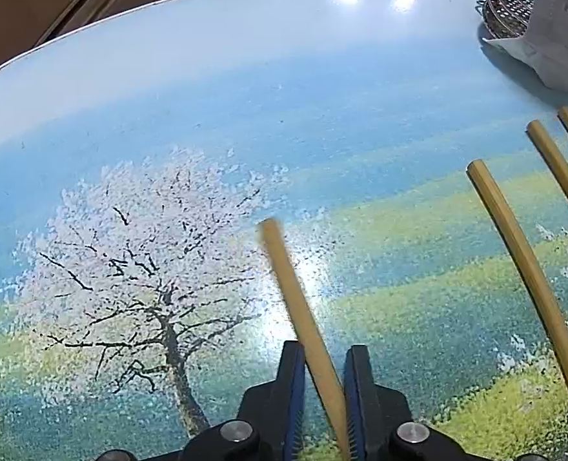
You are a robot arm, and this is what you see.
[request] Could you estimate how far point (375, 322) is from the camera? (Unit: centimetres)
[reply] 13.9
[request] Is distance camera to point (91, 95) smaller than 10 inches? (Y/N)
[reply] Y
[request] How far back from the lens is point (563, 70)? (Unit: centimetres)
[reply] 17.3
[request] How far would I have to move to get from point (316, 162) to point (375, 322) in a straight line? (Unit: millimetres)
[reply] 71
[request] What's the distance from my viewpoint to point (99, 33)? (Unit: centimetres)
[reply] 21.6
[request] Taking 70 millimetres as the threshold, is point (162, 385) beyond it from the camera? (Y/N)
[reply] Y
